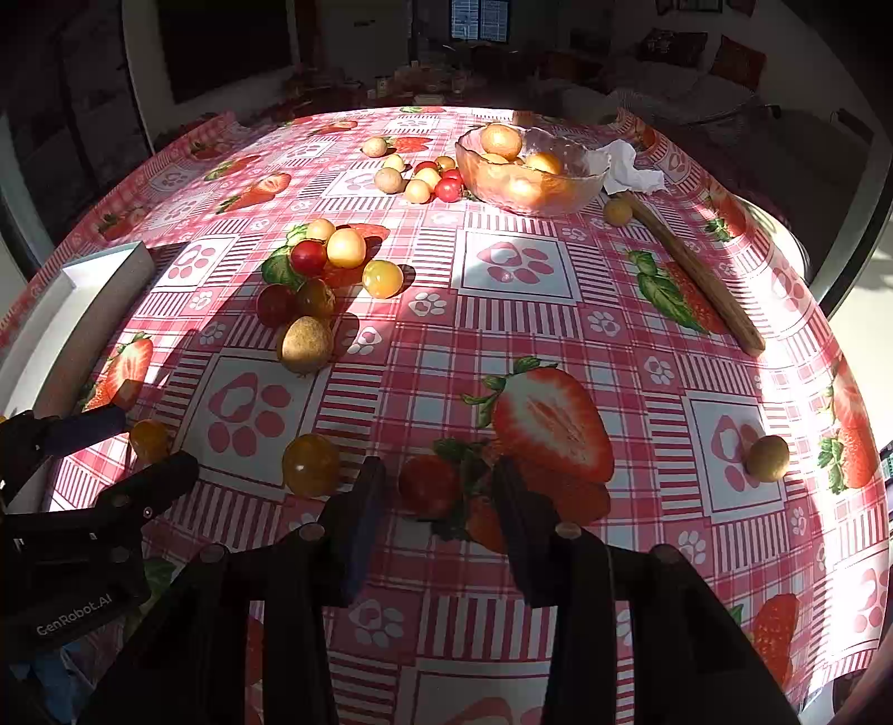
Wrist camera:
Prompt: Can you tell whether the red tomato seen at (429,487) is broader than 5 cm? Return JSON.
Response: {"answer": false}

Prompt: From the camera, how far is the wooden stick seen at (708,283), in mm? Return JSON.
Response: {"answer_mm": 185}

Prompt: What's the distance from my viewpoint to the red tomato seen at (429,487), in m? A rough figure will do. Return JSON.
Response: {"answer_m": 0.11}

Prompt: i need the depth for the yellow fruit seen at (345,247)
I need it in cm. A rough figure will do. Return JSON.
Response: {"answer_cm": 18}

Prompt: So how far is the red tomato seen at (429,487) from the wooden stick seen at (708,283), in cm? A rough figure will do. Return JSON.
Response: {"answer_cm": 24}

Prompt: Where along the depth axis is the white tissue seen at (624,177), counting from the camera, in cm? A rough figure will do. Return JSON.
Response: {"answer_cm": 26}

